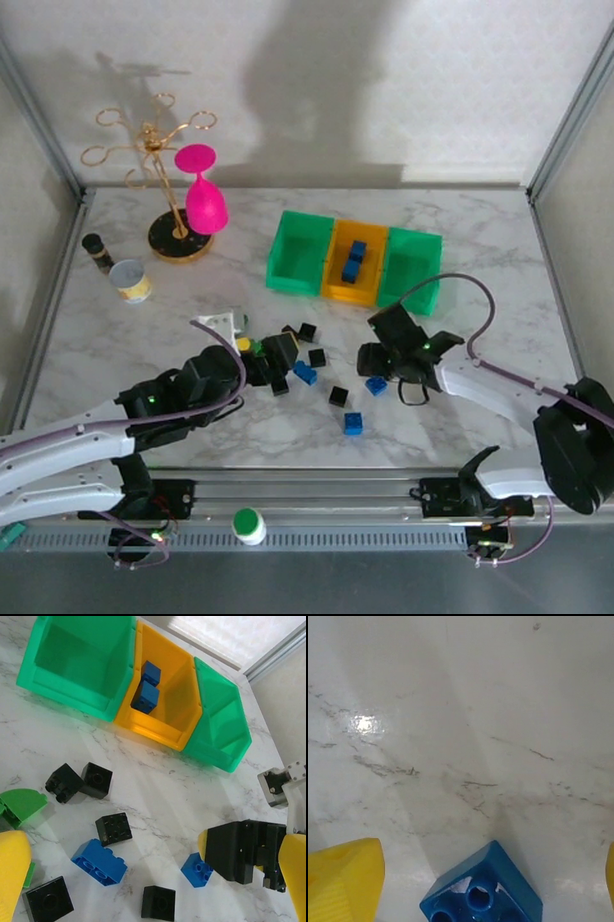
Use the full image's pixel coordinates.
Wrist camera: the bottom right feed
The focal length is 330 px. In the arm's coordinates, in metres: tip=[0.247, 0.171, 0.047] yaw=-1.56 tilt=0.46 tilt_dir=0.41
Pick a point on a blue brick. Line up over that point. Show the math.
Blue brick: at (483, 900)
Spot straight below the gripper: (513, 821)
Error right in the picture: about -0.007 m
Error up in the picture: about -0.021 m
Picture right, in the arm's axes = (cos(yaw), sin(yaw)) = (cos(-1.56), sin(-1.56)) = (0.011, -1.000)
Picture up, in the arm's axes = (-sin(yaw), cos(yaw)) = (1.000, 0.011)
Move = error right * picture right + error up * picture up = -0.007 * (0.011, -1.000) + (-0.021) * (1.000, 0.011) = (-0.021, 0.007) m
New position = tip + move = (0.247, 0.171) + (-0.021, 0.007) = (0.226, 0.178) m
Distance to move = sqrt((-0.021)^2 + 0.007^2) = 0.022 m
Lined up to begin with (within 0.02 m)? 0.022 >= 0.02, so no
